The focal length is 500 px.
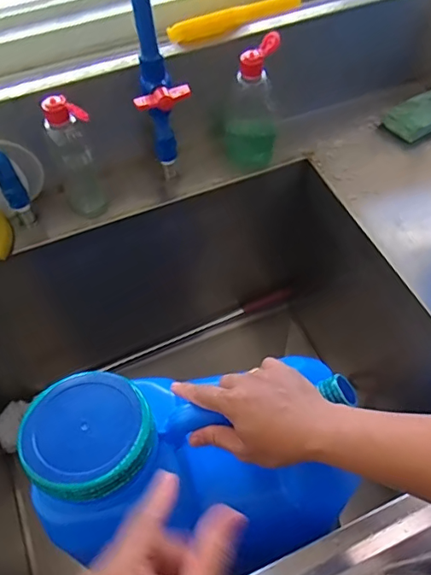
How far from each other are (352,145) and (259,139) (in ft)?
0.491

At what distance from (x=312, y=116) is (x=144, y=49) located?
488 mm

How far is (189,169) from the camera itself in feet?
2.618

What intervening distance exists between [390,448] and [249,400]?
122 millimetres

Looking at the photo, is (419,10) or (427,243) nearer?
(427,243)

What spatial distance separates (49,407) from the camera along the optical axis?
46.8 cm

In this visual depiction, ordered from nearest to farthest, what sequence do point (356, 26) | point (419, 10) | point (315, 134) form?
point (419, 10), point (356, 26), point (315, 134)

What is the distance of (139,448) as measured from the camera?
44.2 cm

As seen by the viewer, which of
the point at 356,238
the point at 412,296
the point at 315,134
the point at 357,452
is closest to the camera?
the point at 357,452

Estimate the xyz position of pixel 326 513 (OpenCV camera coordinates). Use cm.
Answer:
(10.6, 21.4, 46.3)

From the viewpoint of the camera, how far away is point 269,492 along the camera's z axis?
1.575 feet

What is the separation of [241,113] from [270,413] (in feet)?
1.416

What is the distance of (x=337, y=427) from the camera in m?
0.392

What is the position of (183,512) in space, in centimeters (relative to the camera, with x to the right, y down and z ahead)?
(-3.0, 21.4, 46.8)

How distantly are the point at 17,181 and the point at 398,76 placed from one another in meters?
0.634

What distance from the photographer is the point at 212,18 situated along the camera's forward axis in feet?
2.108

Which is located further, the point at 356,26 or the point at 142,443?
the point at 356,26

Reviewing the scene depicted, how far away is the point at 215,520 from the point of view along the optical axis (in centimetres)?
33.2

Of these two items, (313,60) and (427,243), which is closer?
(427,243)

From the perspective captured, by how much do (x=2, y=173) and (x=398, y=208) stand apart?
0.504m

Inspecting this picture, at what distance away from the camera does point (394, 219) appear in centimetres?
66.3

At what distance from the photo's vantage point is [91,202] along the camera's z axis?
2.201ft

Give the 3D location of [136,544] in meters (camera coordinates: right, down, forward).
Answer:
(-0.049, 0.160, 0.305)
